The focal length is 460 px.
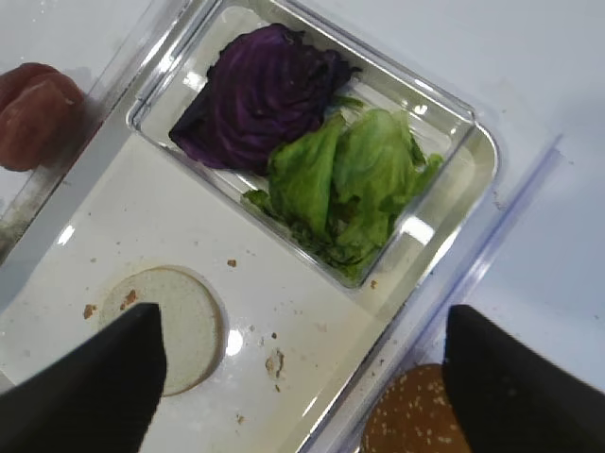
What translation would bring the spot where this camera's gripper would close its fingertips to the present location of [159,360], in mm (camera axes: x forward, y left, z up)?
(-4, 36, -4)

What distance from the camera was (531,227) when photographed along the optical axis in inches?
12.42

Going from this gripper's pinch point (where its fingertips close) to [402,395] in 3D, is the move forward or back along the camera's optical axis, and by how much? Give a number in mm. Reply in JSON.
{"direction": "forward", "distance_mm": 136}

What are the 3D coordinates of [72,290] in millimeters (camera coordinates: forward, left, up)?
(362, 181, -61)

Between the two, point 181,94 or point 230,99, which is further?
point 181,94

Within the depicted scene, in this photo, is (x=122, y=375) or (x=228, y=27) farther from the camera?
(x=228, y=27)

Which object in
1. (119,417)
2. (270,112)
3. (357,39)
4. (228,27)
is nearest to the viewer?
(119,417)

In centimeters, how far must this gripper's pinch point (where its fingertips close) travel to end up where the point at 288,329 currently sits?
21.8

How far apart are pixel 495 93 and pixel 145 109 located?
266 mm

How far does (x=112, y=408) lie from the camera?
3.60 inches

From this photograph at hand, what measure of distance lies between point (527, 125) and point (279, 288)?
0.209 metres

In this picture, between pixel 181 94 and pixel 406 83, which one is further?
pixel 181 94

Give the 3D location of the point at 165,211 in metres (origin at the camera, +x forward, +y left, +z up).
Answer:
(0.357, 0.107, 0.000)

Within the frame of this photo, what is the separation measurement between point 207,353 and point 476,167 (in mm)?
229

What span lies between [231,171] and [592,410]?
0.994ft

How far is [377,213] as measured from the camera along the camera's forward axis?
0.294m

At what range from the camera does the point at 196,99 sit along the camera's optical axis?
1.144 feet

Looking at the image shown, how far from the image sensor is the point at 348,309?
32.6 centimetres

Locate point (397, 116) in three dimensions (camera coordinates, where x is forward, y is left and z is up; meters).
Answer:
(0.330, -0.066, 0.068)

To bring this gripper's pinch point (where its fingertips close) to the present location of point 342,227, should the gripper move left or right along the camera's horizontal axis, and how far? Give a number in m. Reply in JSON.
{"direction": "right", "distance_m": 0.026}

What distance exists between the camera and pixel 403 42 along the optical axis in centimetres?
34.4

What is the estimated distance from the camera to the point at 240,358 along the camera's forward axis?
0.334 metres

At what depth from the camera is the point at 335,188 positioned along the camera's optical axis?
0.304m

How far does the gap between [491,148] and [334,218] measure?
0.368 feet

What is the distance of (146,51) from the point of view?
0.374 m

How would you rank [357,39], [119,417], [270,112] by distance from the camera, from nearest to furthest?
[119,417] < [270,112] < [357,39]

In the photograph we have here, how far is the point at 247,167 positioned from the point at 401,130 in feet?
0.363
